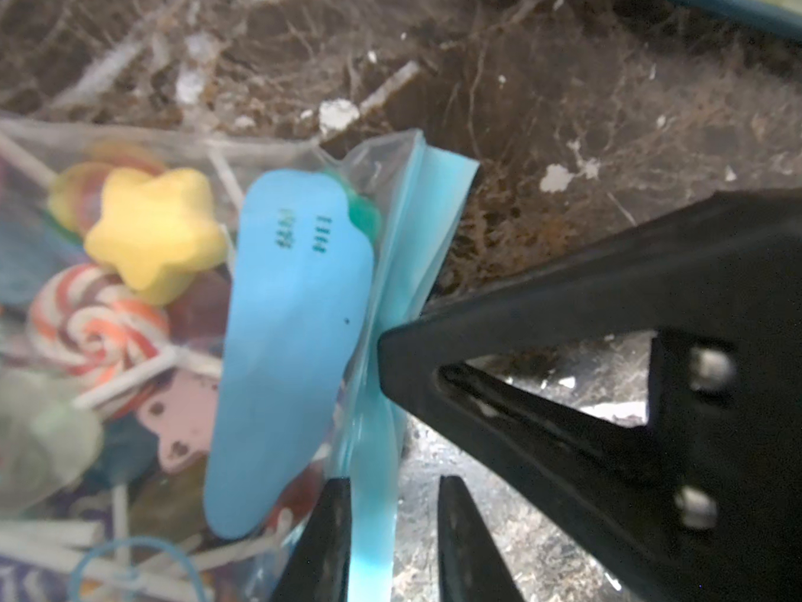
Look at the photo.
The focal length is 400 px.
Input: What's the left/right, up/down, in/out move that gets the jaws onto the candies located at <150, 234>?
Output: left 0.047 metres, up 0.060 metres, forward 0.010 metres
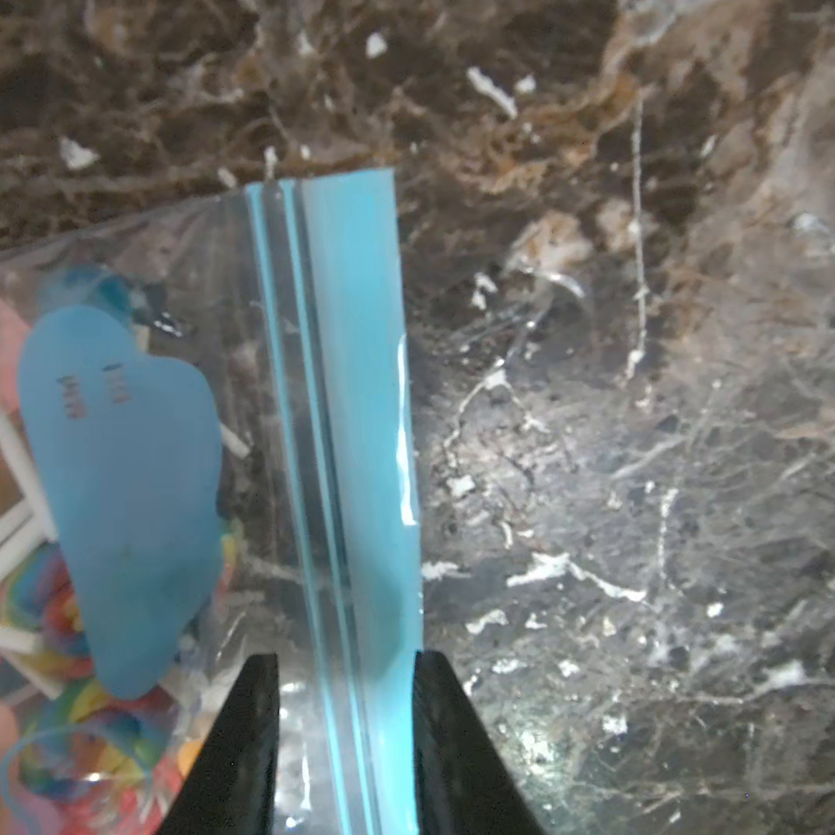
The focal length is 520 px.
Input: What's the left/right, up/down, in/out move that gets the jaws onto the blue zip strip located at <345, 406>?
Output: right 0.001 metres, up 0.041 metres, forward 0.023 metres
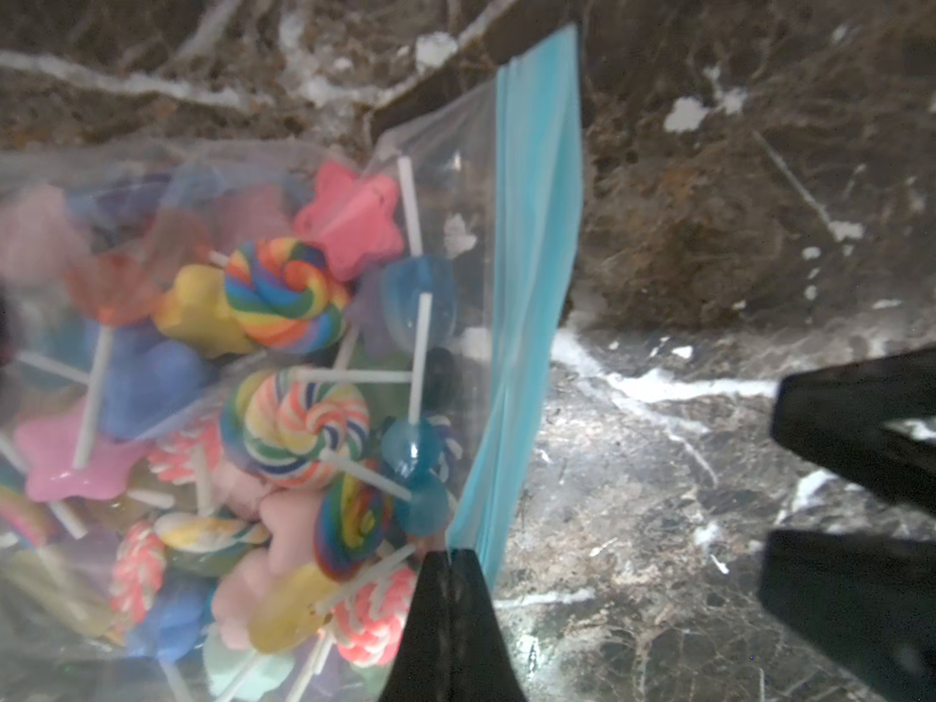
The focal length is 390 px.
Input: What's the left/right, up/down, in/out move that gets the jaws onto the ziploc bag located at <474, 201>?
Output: right 0.007 metres, up 0.075 metres, forward 0.042 metres
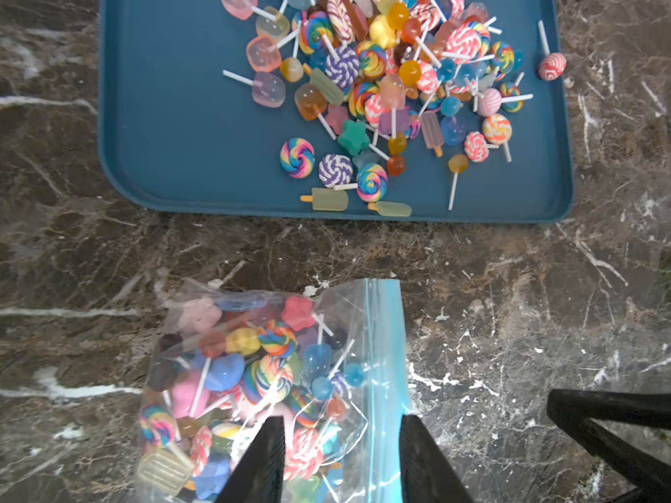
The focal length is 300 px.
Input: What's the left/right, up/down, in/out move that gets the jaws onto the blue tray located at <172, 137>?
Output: left 0.106 metres, up 0.071 metres, forward 0.141 metres
